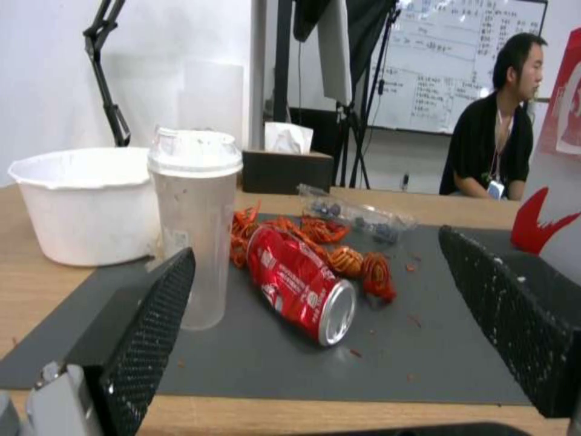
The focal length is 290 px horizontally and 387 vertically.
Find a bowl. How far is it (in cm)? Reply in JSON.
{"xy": [85, 203], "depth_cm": 35.2}
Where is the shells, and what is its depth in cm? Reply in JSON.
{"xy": [339, 254], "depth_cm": 41.4}
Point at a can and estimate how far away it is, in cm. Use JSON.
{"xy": [299, 285], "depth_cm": 30.3}
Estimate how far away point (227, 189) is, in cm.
26.9
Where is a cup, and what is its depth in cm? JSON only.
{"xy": [195, 224], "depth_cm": 26.2}
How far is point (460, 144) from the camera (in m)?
1.80
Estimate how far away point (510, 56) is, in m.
1.60
